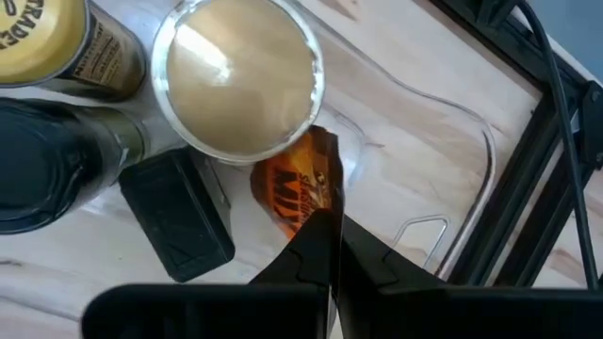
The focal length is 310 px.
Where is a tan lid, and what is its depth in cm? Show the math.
Pixel: (241, 66)
Opposite edges: (167, 77), (316, 77)
Size in pixels = 316 - 167 = 149 px
Physical size ~ 5.0 cm
Distance from the camera = focal length * physical size / size in pixels = 310 * 5.0 / 149 = 10.4 cm
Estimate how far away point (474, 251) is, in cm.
28.2
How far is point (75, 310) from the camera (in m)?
0.209
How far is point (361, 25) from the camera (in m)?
0.232
